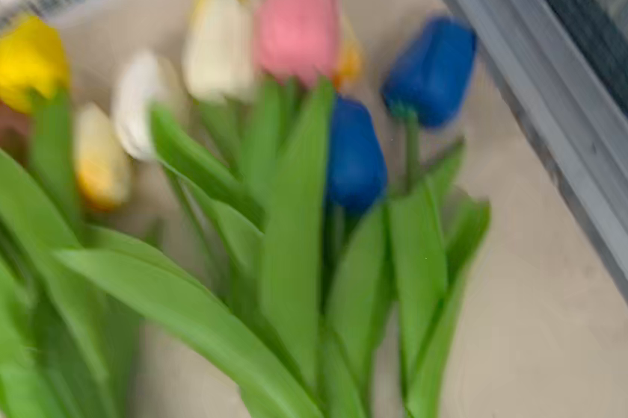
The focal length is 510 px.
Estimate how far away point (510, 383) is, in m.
0.193
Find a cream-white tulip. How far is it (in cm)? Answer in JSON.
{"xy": [219, 66], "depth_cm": 20.0}
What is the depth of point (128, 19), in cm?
27.7
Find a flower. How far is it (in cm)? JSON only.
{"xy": [25, 57], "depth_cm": 22.0}
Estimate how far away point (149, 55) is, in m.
0.224
